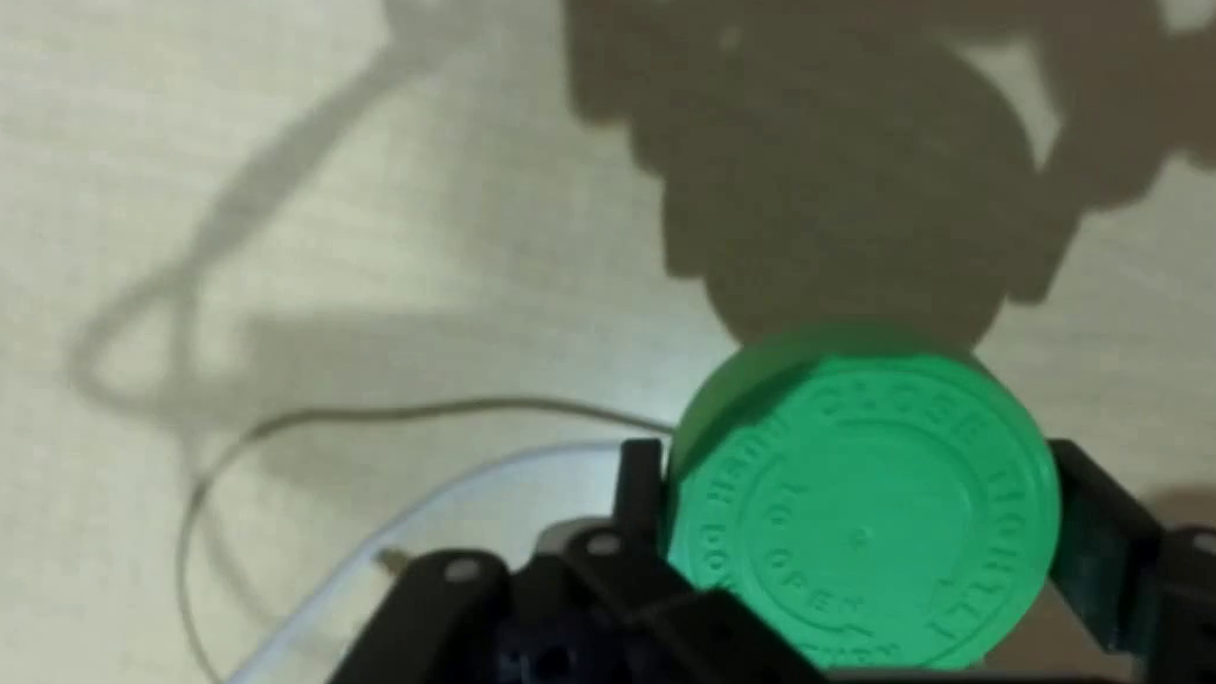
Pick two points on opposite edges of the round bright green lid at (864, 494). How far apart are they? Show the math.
Physical size ≈ 7.1 cm
Endpoints: (701, 388), (1031, 602)
Size in the image = √((1031 - 701)² + (602 - 388)²) = 393 px
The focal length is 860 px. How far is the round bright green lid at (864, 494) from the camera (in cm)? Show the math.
Depth = focal length × physical size / size in the image = 860 × 7.1 / 393 = 15.5 cm
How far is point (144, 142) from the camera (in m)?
0.20
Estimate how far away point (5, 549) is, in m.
0.25
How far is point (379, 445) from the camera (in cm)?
22.6
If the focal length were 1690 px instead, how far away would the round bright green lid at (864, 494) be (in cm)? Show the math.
Depth = focal length × physical size / size in the image = 1690 × 7.1 / 393 = 30.5 cm
